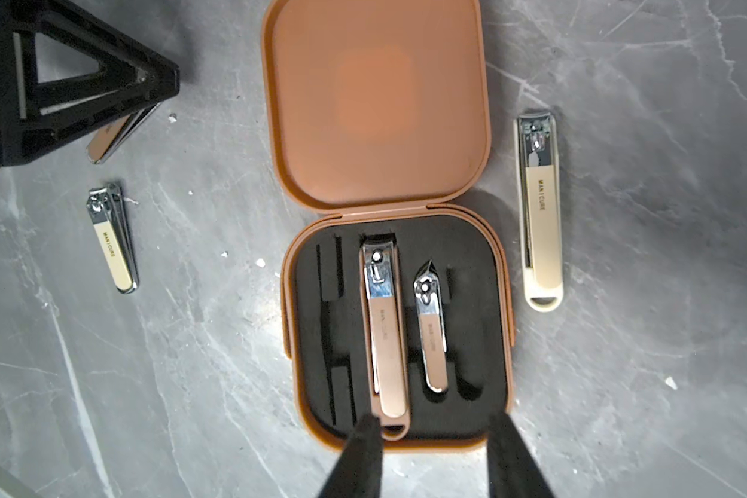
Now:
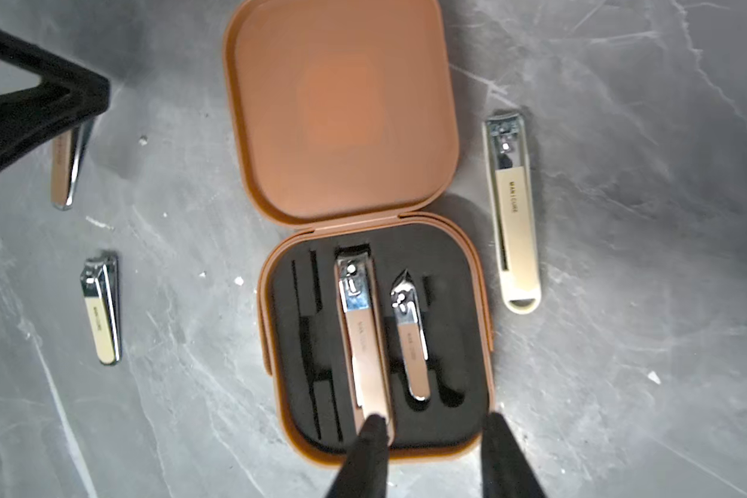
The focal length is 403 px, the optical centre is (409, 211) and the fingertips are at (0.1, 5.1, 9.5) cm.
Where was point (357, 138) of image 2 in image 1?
[389, 127]
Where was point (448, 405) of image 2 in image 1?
[465, 398]
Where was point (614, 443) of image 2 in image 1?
[628, 446]
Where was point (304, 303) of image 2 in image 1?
[327, 288]
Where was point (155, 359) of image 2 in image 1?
[172, 336]
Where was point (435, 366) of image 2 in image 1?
[453, 359]
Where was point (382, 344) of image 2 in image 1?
[402, 333]
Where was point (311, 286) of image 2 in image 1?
[334, 272]
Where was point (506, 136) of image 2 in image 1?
[538, 134]
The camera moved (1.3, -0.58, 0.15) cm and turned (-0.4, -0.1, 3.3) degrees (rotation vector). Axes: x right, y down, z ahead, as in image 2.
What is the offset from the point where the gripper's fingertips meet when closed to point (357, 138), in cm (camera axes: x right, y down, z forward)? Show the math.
Match in image 1: (389, 127)
Lens distortion: small
Corrected for the turn = (389, 127) rotated by (0.4, 0.1, -3.3) degrees = (385, 125)
Disparity in x = 385 - 357 = 28 px
Pixels from centre = 385 - 409 = -24 px
Depth = (focal length * move right - pixels from centre * move ahead) / disparity = (403 * 1.3 - (-24) * 0.15) / 28 = (523.9 - (-3.6)) / 28 = 527.5 / 28 = 18.8 cm
Right of the camera ≈ -2.5 cm
Down from the camera ≈ -3.2 cm
From the fingertips = (right, down, depth) - fingertips = (-2.5, -3.2, 18.8) - (0.1, 5.1, 9.5) = (-2.6, -8.3, 9.3) cm
Would closing now pinch that exact spot? no
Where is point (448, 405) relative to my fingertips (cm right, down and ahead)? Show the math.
Match in image 1: (465, 398)
Lens distortion: small
Corrected for the turn = (465, 398) rotated by (0.4, 0.1, -3.3) degrees = (476, 391)
Disparity in x = 476 - 448 = 28 px
Pixels from centre = 476 - 409 = 67 px
Depth = (focal length * move right - pixels from centre * move ahead) / disparity = (403 * 1.3 - 67 * 0.15) / 28 = (523.9 - 10.05) / 28 = 513.85 / 28 = 18.4 cm
Right of the camera ≈ 1.7 cm
Down from the camera ≈ 8.3 cm
From the fingertips = (right, down, depth) - fingertips = (1.7, 8.3, 18.4) - (0.1, 5.1, 9.5) = (1.6, 3.2, 8.9) cm
Would closing now pinch that exact spot? no
